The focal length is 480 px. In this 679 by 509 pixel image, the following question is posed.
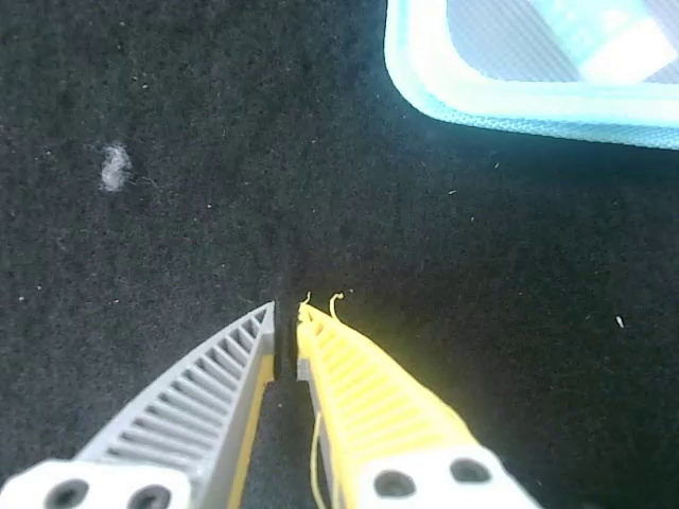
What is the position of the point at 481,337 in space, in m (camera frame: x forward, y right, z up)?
(0.154, 0.046, -0.028)

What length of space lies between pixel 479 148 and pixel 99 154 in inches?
5.68

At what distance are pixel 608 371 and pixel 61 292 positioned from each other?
191 mm

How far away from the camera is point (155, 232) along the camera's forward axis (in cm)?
17.9

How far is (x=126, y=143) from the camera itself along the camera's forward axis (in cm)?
18.8

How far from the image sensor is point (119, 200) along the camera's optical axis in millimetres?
184

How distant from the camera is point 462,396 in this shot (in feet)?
0.50

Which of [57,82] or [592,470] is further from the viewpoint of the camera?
[57,82]

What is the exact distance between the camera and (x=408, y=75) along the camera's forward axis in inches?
6.67

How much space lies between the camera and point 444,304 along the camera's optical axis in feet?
0.52

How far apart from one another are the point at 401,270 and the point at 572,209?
5.9 cm

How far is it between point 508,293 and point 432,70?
0.08 m

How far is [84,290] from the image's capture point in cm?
17.9

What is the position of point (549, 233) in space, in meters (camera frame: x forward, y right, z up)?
(0.157, 0.069, 0.005)

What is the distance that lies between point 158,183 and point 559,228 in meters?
0.14

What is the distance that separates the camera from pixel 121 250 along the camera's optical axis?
180mm

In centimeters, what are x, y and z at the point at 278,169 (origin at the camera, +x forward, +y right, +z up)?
(17.6, -2.2, 3.0)

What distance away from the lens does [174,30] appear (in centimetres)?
19.5

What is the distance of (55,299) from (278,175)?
96mm
